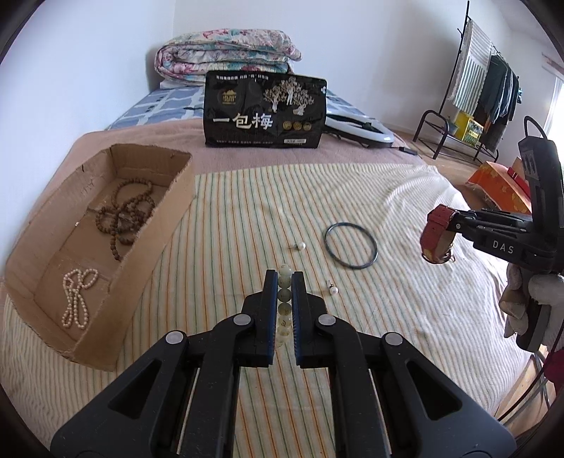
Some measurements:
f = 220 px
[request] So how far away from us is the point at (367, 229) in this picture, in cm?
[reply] 28.1
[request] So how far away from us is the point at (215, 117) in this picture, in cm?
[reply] 35.2
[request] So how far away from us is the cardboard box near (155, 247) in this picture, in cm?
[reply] 18.9
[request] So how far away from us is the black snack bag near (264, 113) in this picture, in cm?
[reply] 37.4
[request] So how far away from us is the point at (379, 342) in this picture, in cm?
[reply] 6.4
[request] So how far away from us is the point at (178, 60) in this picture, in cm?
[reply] 75.3
